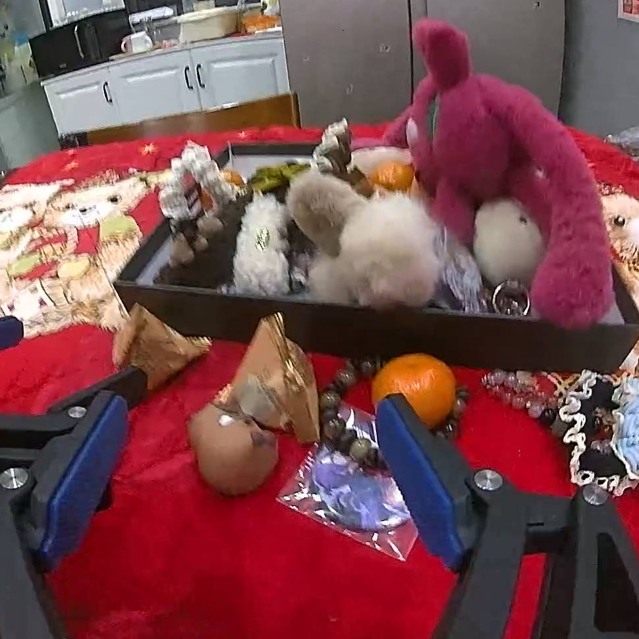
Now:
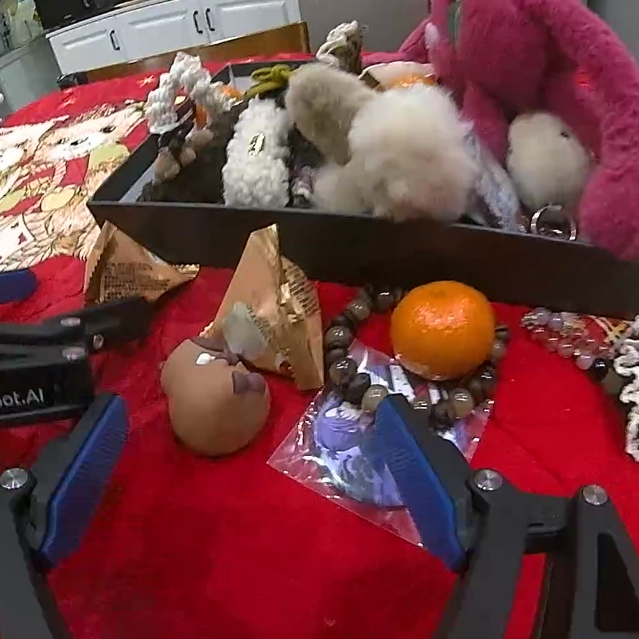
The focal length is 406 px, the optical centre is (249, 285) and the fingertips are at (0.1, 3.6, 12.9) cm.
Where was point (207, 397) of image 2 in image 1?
[228, 449]
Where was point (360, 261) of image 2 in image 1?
[347, 337]
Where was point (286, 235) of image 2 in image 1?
[289, 321]
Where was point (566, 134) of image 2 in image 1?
[525, 219]
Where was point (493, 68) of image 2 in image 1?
[464, 165]
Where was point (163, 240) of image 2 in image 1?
[181, 318]
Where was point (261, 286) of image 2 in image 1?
[270, 362]
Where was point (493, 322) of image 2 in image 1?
[454, 386]
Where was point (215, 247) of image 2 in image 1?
[230, 328]
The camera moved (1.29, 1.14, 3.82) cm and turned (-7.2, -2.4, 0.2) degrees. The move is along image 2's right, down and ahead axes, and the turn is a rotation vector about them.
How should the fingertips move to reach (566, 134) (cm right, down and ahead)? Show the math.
Same point in image 1: (525, 219)
Lens distortion: too large to triangulate
Estimated depth ≈ 14.4 cm
Right of the camera ≈ 15.7 cm
Down from the camera ≈ -7.5 cm
Offset = (right, down, depth) − fingertips = (15.7, -7.5, 14.4) − (0.1, 3.6, 12.9) = (15.6, -11.1, 1.5) cm
Would closing now pinch that exact spot? no
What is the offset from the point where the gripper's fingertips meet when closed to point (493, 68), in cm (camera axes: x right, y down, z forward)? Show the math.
Same point in image 1: (464, 165)
Lens distortion: too large to triangulate
Estimated depth ≈ 15.1 cm
Right of the camera ≈ 11.9 cm
Down from the camera ≈ -10.6 cm
Offset = (right, down, depth) − fingertips = (11.9, -10.6, 15.1) − (0.1, 3.6, 12.9) = (11.8, -14.2, 2.2) cm
Would closing now pinch that exact spot? no
